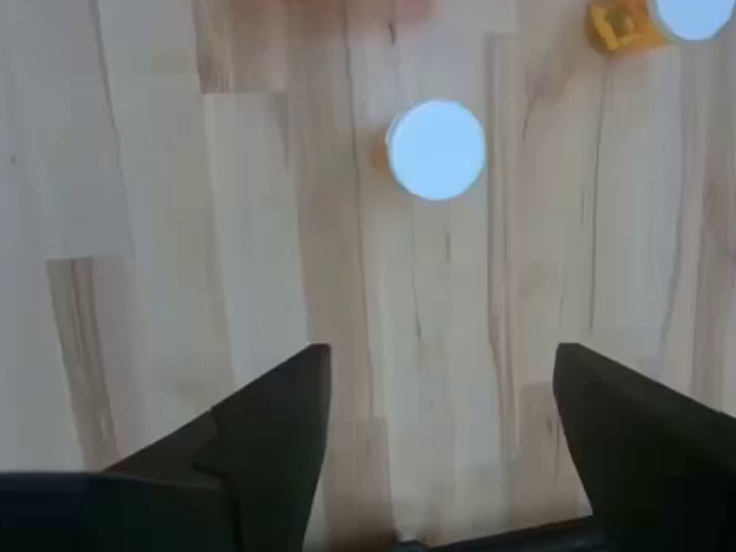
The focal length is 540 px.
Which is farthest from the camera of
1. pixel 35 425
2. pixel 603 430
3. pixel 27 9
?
pixel 35 425

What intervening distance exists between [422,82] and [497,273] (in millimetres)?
120

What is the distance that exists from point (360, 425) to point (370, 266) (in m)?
0.099

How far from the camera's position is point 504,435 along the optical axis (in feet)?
1.159

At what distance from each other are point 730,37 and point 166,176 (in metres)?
0.345

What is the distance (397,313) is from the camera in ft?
1.064

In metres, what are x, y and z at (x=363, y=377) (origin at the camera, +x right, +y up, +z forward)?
(-0.002, -0.061, 0.329)

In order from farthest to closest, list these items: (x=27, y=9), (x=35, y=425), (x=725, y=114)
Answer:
(x=725, y=114) → (x=35, y=425) → (x=27, y=9)

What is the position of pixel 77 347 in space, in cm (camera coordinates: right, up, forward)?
(-15.5, -3.8, 29.8)

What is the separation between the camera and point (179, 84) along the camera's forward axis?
11.02 inches

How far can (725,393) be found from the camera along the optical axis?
1.238 feet

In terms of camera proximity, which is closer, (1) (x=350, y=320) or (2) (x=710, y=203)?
(1) (x=350, y=320)

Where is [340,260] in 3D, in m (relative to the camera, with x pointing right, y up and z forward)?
(-0.015, 0.009, 0.312)

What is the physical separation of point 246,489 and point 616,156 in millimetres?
328

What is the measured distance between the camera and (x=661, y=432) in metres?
0.069

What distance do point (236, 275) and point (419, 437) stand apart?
151 mm

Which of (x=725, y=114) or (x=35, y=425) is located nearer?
(x=35, y=425)

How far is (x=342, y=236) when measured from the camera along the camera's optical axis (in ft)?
1.016

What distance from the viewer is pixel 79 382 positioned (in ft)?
0.990

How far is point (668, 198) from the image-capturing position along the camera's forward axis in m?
0.339

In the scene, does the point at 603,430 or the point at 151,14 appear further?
the point at 151,14

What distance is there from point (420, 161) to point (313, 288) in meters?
0.107

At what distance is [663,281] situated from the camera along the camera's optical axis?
0.351 meters
